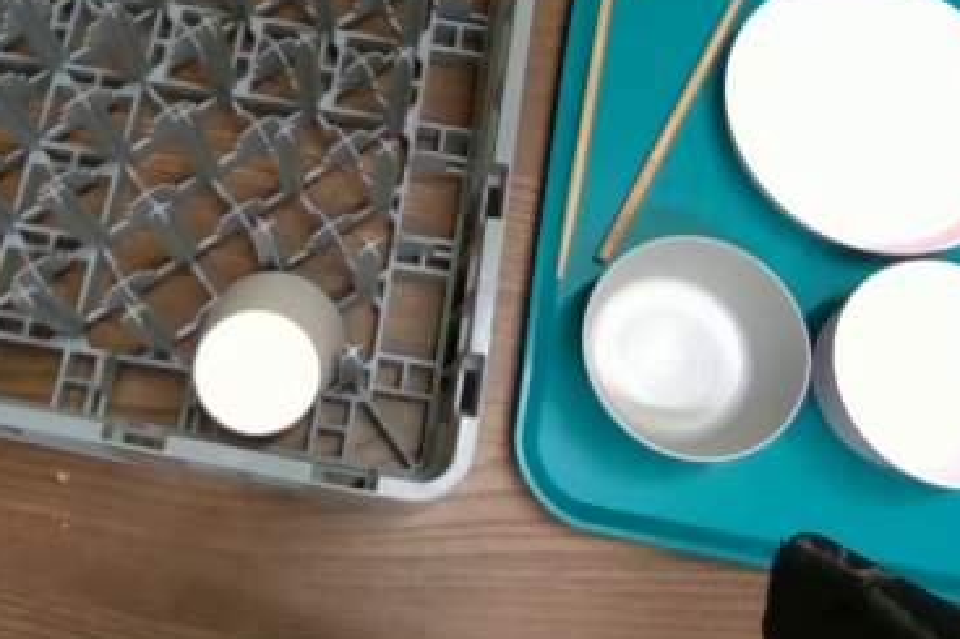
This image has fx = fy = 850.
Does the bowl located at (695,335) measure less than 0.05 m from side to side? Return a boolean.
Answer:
False
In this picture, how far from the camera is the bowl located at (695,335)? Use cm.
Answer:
Approx. 48.6 cm
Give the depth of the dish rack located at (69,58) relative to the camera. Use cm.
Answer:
Approx. 51.2 cm
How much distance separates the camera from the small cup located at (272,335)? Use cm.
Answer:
Approx. 37.3 cm
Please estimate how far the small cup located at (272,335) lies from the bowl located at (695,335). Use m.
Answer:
Approx. 0.256 m
